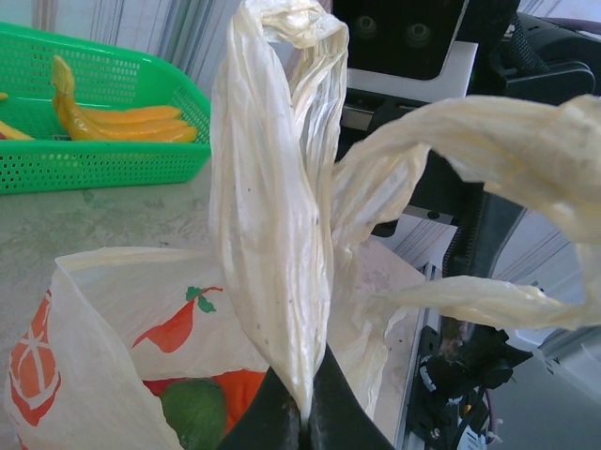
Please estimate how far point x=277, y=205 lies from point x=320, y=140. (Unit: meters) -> 0.024
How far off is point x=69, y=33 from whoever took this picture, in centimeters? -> 59.9
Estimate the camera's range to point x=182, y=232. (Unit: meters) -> 0.507
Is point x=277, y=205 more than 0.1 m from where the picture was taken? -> no
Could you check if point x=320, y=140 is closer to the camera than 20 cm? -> yes
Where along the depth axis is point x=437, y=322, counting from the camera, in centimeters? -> 64.9
